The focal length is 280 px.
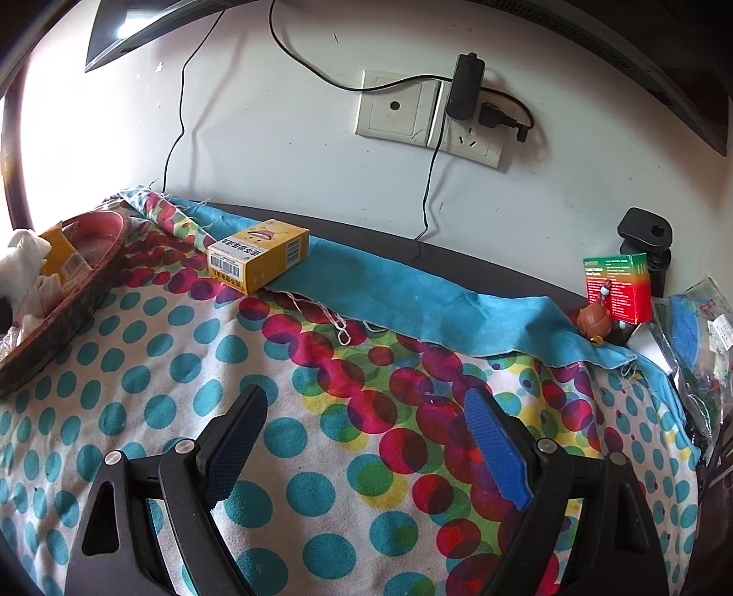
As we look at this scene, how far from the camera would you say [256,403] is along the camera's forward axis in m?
0.100

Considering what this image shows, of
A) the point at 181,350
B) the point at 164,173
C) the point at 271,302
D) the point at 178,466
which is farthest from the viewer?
the point at 164,173

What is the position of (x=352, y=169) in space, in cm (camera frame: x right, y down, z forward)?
(-1.6, -17.4, 31.4)

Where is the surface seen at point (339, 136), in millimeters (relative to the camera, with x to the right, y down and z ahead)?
(-32, -210, 291)

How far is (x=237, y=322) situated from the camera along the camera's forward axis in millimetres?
190

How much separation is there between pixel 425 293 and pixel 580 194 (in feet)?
0.810

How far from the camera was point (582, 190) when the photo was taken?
24.7 centimetres

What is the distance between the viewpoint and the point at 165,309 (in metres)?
0.193

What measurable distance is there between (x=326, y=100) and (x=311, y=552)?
1.315 feet

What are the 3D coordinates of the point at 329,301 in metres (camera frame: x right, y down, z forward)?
(-0.029, -0.008, 0.226)

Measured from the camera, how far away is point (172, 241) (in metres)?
0.267

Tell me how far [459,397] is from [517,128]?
0.941 feet

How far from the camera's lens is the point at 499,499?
11.9 cm

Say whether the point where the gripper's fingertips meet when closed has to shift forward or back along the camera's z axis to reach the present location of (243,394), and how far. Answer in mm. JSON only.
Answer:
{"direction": "back", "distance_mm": 30}

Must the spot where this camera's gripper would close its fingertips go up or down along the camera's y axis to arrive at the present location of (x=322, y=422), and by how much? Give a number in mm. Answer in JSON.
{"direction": "down", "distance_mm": 26}

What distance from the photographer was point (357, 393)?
6.59 inches

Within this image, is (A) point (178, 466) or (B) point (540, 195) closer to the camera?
(A) point (178, 466)

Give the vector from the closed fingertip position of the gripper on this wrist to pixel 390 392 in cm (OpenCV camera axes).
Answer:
(1.4, 1.4, 4.3)

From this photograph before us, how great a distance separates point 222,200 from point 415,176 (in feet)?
0.963

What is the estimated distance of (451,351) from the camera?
205mm

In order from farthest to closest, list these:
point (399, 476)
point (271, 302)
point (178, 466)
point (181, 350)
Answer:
point (271, 302) > point (181, 350) > point (399, 476) > point (178, 466)

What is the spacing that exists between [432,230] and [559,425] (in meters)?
0.265

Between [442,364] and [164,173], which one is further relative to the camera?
[164,173]

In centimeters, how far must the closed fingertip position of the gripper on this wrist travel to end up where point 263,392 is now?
4.9

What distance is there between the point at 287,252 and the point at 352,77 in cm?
22.2

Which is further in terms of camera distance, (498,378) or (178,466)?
(498,378)

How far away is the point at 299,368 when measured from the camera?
17.5 centimetres
